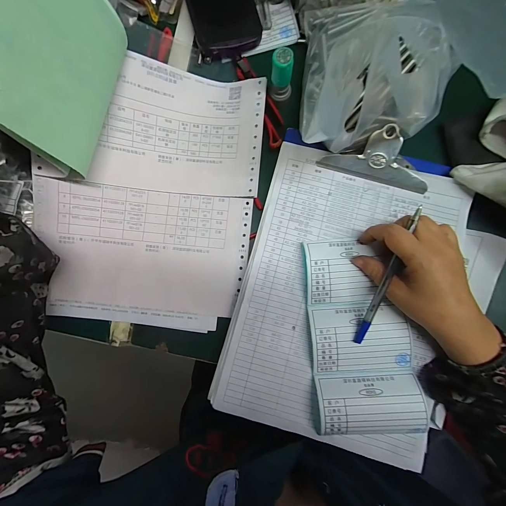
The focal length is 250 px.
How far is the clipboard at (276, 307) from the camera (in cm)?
25.4
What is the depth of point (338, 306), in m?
0.237
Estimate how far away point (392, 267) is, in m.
0.230
